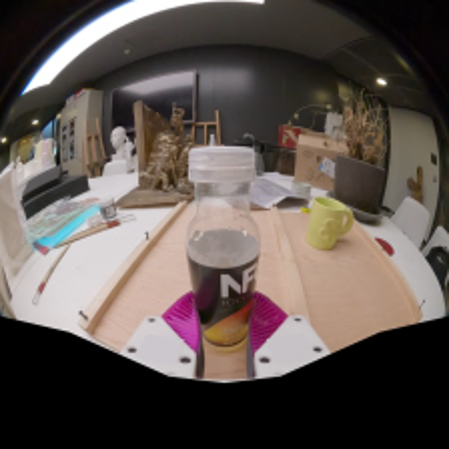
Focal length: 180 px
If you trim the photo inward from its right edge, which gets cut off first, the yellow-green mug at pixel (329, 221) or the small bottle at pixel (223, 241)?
the yellow-green mug
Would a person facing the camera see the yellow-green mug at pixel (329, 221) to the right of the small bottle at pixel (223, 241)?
no
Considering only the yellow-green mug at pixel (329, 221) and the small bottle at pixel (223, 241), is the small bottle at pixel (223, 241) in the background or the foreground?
the foreground
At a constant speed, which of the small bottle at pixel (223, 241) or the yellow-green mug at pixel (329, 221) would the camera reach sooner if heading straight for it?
the small bottle
